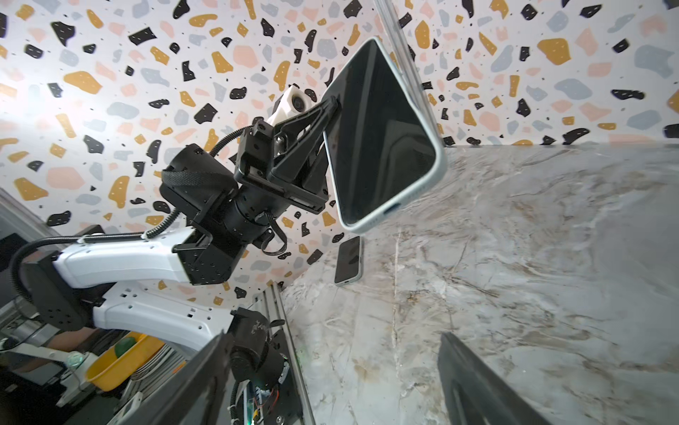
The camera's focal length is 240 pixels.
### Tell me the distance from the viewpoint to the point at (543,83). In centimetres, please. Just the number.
51.9

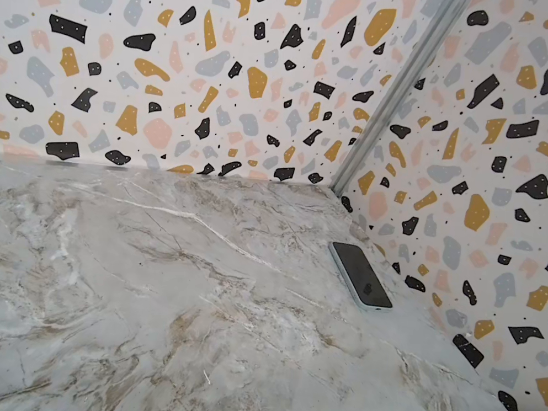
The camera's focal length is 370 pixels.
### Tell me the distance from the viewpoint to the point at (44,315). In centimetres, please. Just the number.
38.6

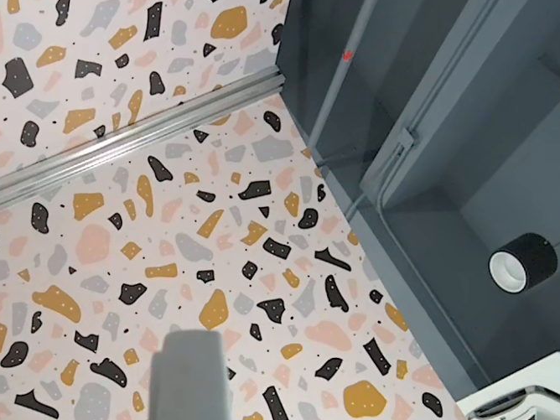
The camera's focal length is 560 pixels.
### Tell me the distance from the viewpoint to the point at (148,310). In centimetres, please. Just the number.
80.8

